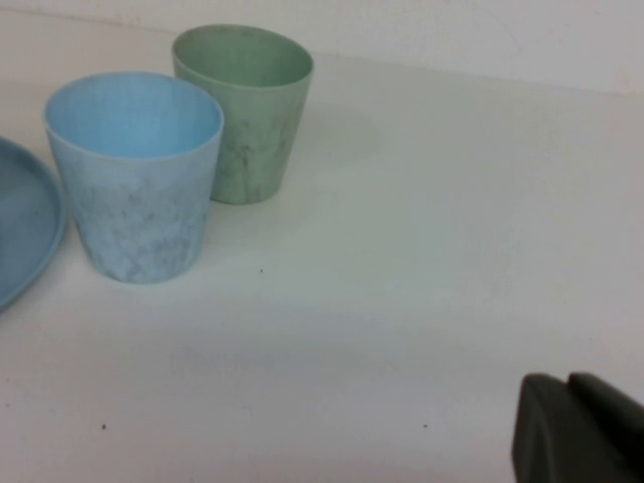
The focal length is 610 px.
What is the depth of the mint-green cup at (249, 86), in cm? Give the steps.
True span ≈ 10.0 cm
Edge pixels: (231, 25), (279, 186)
Span in pixels = √((279 − 231)² + (186 − 25)²) = 168 px
Distance = focal length × true span ÷ span in pixels = 610 × 10.0 ÷ 168 = 36.3 cm
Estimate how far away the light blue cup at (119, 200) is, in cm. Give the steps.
True span ≈ 9.9 cm
Edge pixels: (108, 274), (140, 73)
Span in pixels = √((140 − 108)² + (274 − 73)²) = 204 px
Distance = focal length × true span ÷ span in pixels = 610 × 9.9 ÷ 204 = 29.6 cm
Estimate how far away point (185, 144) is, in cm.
31.0
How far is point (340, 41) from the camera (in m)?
0.57
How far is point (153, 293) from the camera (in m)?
0.31
